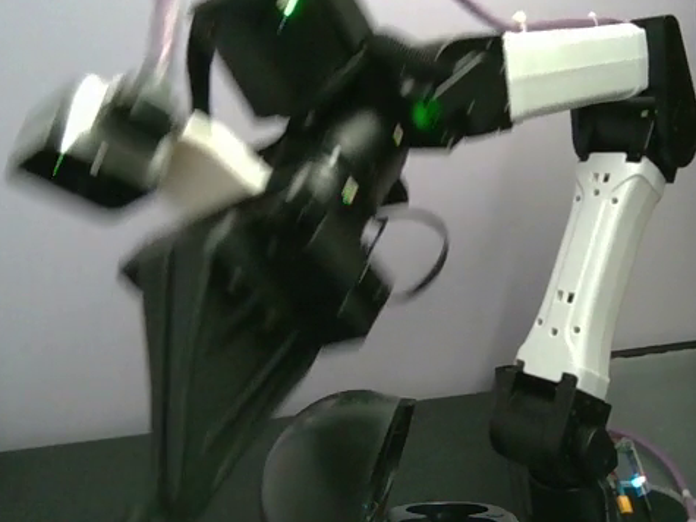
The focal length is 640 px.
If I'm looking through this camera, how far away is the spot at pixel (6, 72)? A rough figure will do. 804 mm
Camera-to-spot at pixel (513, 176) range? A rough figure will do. 752 mm
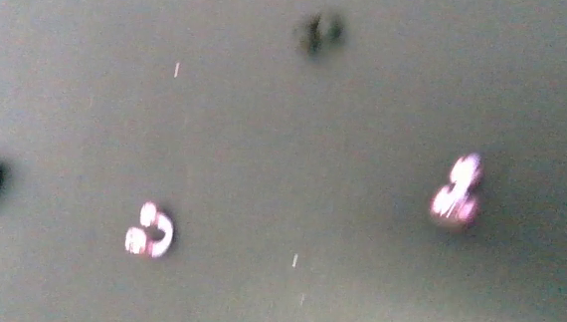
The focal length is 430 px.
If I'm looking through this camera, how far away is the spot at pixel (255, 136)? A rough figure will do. 241 mm
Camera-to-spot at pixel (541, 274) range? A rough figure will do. 160 mm
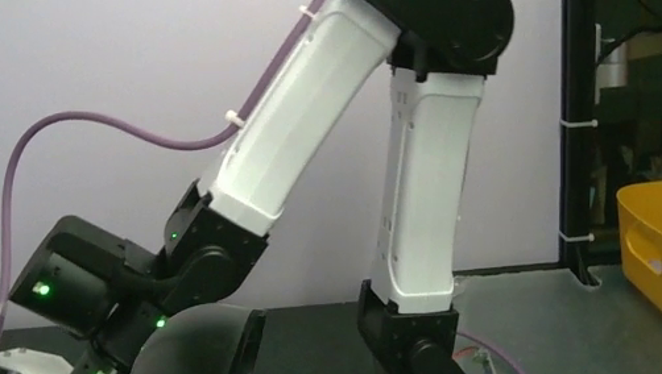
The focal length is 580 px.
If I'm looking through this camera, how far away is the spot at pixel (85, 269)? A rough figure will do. 380 mm
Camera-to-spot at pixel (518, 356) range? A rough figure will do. 646 mm
